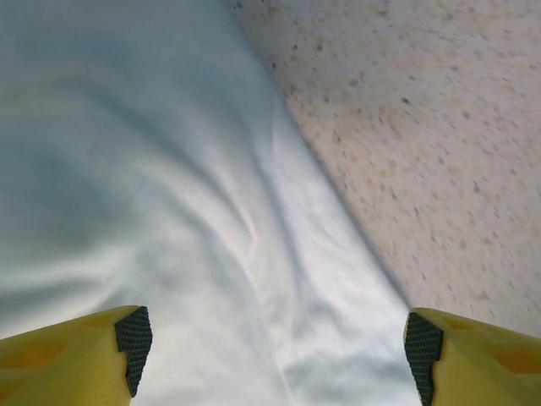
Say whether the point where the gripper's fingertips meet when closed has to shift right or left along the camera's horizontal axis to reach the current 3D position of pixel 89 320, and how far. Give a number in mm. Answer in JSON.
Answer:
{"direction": "left", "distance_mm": 45}

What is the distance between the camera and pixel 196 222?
0.408 feet

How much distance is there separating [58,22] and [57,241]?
6.7 centimetres

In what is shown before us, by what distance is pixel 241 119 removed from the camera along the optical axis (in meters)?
0.120

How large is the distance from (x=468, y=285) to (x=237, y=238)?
0.151 metres

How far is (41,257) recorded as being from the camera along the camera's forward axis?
0.108 meters

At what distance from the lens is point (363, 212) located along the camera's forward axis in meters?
0.152

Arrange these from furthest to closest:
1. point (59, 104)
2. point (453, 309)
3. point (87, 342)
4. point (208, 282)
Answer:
point (453, 309) > point (208, 282) > point (59, 104) > point (87, 342)

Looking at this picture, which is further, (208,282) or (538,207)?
(538,207)

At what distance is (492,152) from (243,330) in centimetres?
15.7

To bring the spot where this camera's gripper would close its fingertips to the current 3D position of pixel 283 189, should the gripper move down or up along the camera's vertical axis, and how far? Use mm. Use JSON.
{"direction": "up", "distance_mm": 40}

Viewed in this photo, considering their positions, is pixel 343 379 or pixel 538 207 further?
pixel 538 207

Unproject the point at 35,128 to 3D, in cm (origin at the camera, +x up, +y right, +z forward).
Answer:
(2.3, -7.1, 9.8)

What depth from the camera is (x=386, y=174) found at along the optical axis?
151 mm

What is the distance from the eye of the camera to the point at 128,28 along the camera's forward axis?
10.0cm

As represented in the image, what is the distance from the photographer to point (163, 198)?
0.118 meters

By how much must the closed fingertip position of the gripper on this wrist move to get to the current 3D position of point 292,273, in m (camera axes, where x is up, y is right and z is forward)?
(0.003, 0.008, 0.053)

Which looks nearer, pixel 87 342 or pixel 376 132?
pixel 87 342

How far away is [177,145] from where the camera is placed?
0.115 meters

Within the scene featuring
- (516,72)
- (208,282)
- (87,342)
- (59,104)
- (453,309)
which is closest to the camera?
(87,342)

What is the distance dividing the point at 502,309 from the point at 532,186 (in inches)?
3.30

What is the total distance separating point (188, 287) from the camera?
0.426 ft

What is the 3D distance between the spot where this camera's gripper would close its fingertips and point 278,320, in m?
0.060

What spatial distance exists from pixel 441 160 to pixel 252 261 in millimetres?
105

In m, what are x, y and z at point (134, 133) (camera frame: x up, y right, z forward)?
(0.023, -0.045, 0.109)

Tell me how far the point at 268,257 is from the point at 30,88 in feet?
0.328

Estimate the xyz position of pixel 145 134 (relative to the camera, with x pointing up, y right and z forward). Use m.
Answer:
(0.023, -0.042, 0.110)
